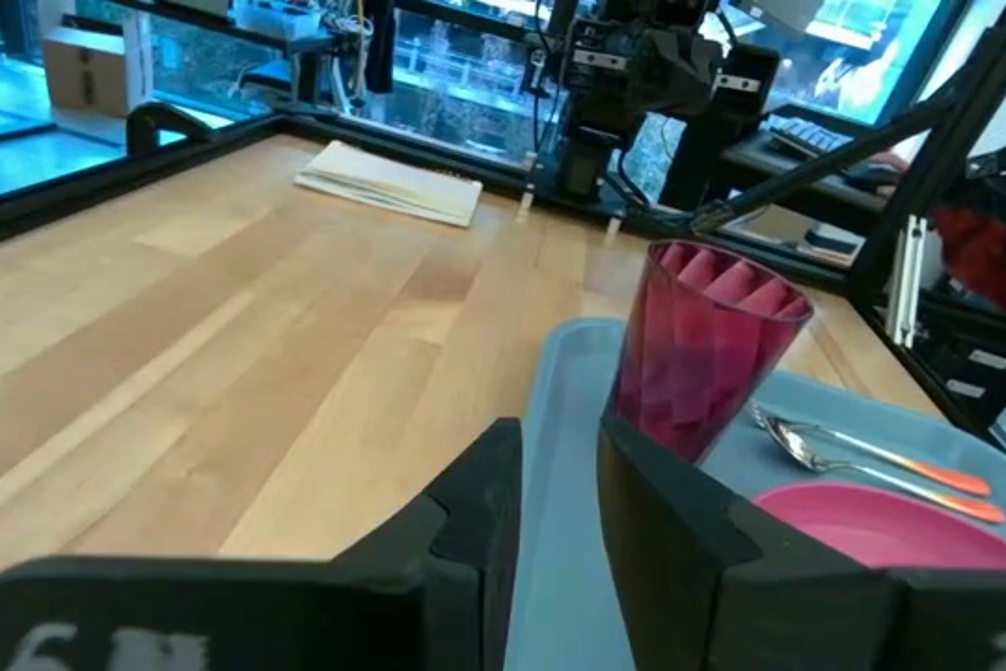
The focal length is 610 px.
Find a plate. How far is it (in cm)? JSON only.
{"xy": [887, 530], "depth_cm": 32.6}
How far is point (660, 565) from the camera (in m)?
0.07
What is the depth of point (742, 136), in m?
1.19
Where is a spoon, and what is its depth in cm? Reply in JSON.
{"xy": [803, 453], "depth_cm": 39.4}
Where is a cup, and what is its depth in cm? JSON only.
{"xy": [721, 315], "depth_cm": 29.5}
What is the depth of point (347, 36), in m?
2.31
